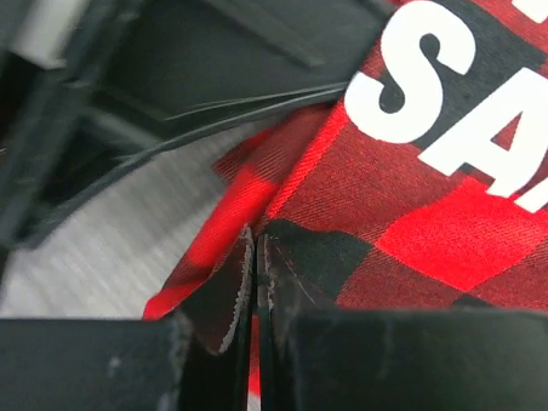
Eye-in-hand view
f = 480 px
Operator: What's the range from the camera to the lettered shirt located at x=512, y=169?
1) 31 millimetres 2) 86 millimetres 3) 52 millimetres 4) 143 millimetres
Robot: 4) 143 millimetres
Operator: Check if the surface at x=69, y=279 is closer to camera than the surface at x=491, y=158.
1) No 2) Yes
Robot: 1) No
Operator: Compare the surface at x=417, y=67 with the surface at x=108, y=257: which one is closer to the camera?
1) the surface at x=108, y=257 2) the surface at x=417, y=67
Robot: 2) the surface at x=417, y=67
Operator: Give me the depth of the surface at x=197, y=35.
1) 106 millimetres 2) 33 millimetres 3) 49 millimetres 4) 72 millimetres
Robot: 1) 106 millimetres
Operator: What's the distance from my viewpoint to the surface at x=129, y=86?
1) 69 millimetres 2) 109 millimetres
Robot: 2) 109 millimetres
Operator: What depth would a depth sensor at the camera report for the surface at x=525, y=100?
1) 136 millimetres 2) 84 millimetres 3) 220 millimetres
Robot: 1) 136 millimetres
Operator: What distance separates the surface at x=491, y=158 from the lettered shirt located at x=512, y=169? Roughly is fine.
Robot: 8 millimetres
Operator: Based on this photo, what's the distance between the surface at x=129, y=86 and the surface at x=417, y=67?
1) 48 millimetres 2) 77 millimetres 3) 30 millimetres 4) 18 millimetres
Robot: 2) 77 millimetres
